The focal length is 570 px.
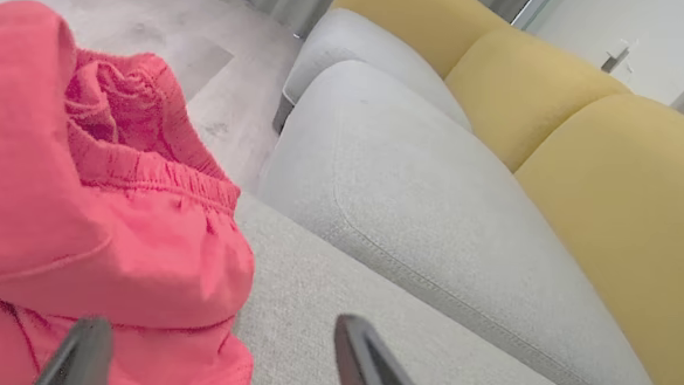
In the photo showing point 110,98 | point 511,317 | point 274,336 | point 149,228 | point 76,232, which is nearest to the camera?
point 76,232

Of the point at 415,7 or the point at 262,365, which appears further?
the point at 415,7

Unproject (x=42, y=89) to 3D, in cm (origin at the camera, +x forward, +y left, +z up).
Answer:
(16.0, 8.6, 3.1)

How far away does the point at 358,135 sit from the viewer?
36.86 inches

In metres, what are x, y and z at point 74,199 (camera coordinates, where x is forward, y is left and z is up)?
(0.151, 0.074, -0.001)

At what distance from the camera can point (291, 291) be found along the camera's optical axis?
34.0cm

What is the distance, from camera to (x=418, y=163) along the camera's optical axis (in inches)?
36.66

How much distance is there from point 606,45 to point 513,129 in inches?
35.02

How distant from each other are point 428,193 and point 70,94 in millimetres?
637

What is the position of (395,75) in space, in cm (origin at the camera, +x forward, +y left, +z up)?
(183.7, -14.8, 33.7)

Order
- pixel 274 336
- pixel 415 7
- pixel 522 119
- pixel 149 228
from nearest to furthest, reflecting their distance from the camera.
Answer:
pixel 149 228 < pixel 274 336 < pixel 522 119 < pixel 415 7

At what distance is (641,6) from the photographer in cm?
247.3

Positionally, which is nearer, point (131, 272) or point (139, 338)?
point (131, 272)

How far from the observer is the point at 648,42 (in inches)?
89.01

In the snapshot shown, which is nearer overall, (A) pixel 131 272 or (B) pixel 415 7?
(A) pixel 131 272

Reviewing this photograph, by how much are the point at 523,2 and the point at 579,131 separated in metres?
2.30

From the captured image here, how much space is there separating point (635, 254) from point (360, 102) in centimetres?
56.0

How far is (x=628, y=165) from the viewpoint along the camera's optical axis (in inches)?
52.67

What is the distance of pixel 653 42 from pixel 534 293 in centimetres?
177.8

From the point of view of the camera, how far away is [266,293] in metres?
0.32

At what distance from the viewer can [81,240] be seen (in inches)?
5.95

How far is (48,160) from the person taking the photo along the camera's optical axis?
5.92 inches

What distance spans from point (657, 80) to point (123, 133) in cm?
212.3
